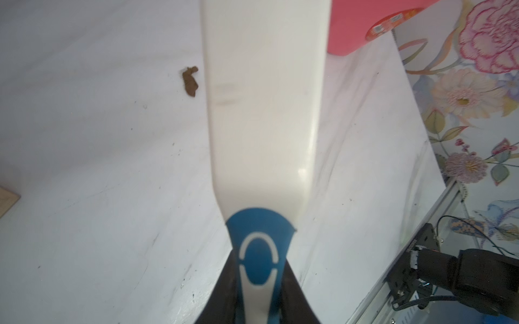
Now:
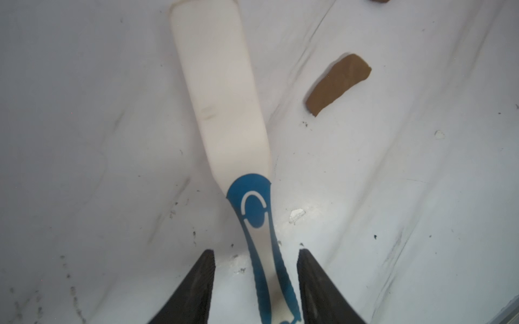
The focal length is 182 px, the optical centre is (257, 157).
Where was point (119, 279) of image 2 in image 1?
out of view
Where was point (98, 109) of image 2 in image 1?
[145, 234]
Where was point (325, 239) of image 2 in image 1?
hidden
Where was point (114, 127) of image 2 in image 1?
[153, 243]
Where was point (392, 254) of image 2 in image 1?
hidden
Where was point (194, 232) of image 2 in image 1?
[193, 295]
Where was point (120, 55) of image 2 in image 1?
[158, 205]
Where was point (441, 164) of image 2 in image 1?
[318, 234]
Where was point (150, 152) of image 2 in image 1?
[171, 253]
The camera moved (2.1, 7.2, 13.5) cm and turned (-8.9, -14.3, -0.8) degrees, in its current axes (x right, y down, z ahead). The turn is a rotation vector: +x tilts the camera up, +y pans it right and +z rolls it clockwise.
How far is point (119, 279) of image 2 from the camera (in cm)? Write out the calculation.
Match in image 1: out of view, so can't triangulate
Estimated depth: about 11.1 cm
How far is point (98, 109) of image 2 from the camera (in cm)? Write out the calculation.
Match in image 1: (145, 234)
Lens distortion: small
Corrected for the turn = (145, 234) rotated by (8.9, 14.3, 0.8) degrees = (203, 195)
Shift in x = 203 - 98 = 105 px
Pixels from centre = 203 - 257 = -54 px
Depth = (focal length * move right - pixels from centre * move ahead) / shift = (182 * 2.1 - (-54) * 13.5) / 105 = (382.2 - (-729)) / 105 = 1111.2 / 105 = 10.6 cm
